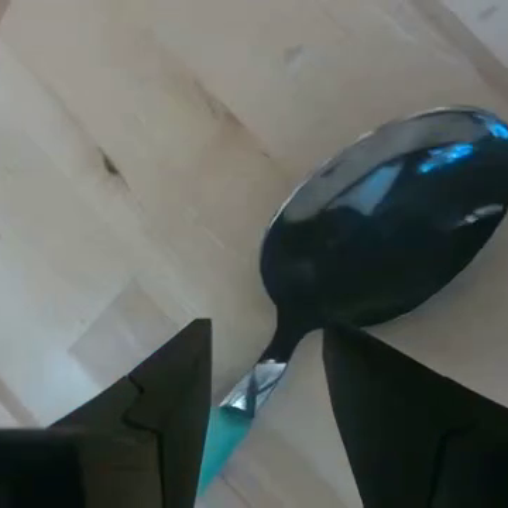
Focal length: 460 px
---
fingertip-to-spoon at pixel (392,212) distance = 1.6 inches
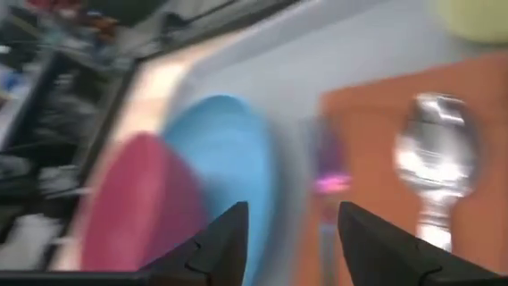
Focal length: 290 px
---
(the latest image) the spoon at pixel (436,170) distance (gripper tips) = 3.6 inches
